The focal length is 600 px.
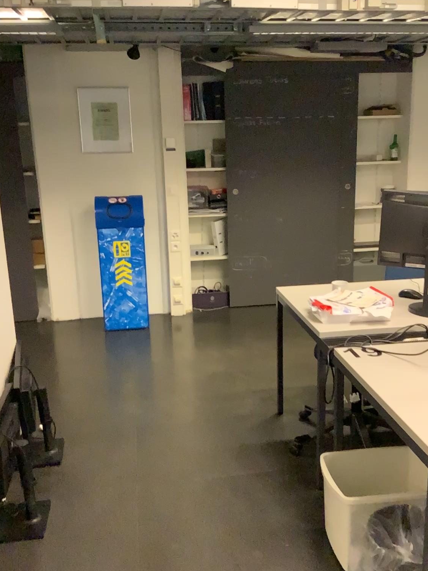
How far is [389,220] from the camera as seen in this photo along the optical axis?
9.11 ft

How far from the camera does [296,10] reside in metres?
3.08

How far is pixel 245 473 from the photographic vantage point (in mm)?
2806

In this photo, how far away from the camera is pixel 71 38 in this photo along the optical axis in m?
3.56

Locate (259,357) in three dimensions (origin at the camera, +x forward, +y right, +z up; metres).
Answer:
(4.33, 0.33, -0.51)

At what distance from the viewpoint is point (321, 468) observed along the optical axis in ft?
7.83

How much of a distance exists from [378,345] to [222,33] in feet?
6.56

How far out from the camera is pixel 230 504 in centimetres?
256

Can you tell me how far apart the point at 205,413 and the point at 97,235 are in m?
2.00

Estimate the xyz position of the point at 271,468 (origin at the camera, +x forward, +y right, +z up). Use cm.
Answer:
(285, 27, -86)

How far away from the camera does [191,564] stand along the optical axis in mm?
2221

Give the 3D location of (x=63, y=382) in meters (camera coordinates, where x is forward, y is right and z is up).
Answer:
(3.97, -0.98, -0.63)

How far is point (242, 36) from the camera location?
136 inches

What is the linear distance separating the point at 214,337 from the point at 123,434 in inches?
67.9

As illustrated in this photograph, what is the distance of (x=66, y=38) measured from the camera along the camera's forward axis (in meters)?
3.55

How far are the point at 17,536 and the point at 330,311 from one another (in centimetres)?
157

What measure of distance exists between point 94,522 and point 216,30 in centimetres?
253

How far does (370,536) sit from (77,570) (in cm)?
107
